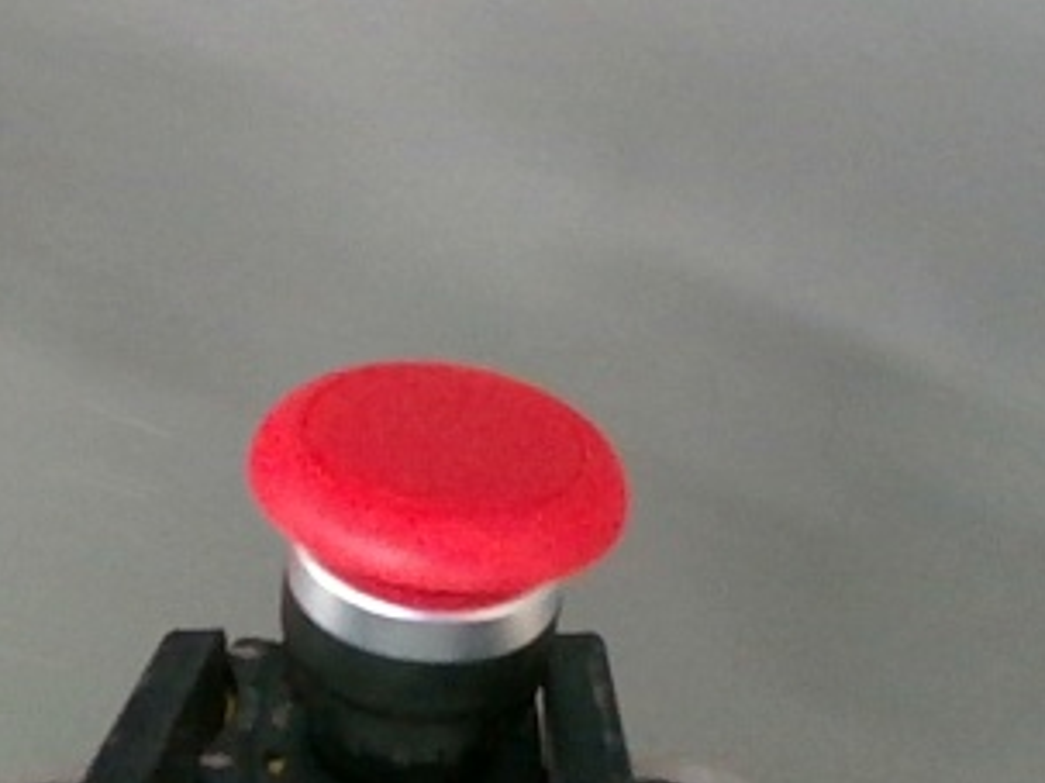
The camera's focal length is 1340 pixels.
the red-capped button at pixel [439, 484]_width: 4.0 centimeters
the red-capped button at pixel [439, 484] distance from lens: 13.6 centimeters
